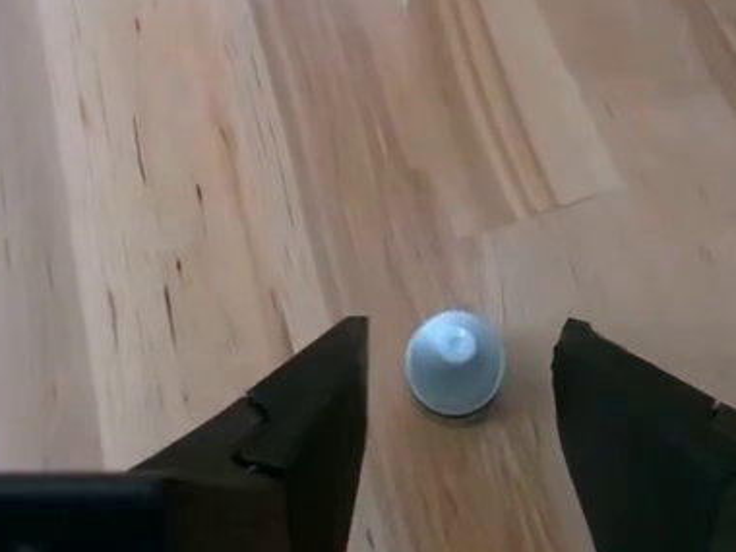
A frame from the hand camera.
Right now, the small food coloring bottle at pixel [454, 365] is 1.3 cm from the gripper tips.
